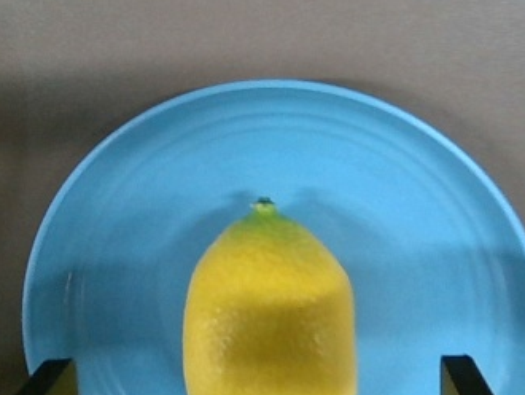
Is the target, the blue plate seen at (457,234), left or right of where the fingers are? Right.
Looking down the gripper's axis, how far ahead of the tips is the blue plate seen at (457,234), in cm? 6.3 cm.
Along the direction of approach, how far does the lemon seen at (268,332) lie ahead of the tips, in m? 0.021 m.
